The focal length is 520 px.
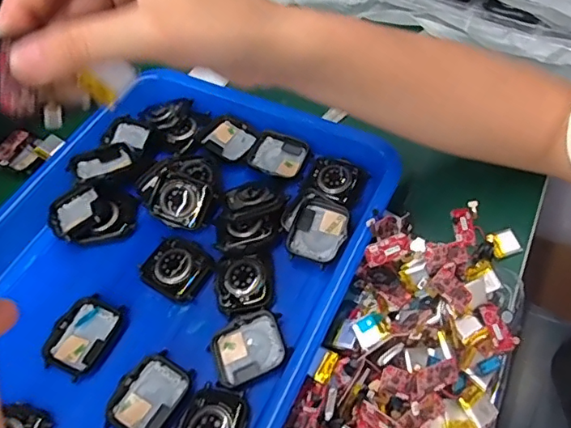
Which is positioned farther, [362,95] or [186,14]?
[362,95]

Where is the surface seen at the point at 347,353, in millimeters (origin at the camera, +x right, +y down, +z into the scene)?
(40, 85, 334)

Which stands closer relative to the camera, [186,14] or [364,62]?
[186,14]

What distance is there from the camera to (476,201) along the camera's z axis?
1.238ft

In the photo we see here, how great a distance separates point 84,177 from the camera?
405 mm

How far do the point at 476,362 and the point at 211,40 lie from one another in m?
0.231

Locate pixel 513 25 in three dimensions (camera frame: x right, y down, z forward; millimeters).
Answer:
(196, -163, 411)

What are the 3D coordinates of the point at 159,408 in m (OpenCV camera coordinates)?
(-0.069, 0.110, 0.336)

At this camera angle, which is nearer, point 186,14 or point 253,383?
point 186,14

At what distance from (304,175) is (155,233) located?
111 mm

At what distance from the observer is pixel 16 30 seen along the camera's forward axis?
22.7cm

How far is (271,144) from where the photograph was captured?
41.3 centimetres

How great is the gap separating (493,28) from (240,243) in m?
0.284

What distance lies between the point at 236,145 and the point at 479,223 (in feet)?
0.649

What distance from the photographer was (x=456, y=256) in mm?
331

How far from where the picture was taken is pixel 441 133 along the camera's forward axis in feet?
1.044

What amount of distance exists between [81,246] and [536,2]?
40.0 cm

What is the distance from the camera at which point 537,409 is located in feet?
1.594

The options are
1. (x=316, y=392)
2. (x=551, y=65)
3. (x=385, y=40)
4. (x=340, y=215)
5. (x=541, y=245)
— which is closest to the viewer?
(x=385, y=40)

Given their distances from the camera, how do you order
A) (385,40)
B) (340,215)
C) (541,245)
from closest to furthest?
1. (385,40)
2. (340,215)
3. (541,245)

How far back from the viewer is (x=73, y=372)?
35.3 cm

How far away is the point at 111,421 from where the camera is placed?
0.333 meters

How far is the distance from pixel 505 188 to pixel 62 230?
31.2 cm
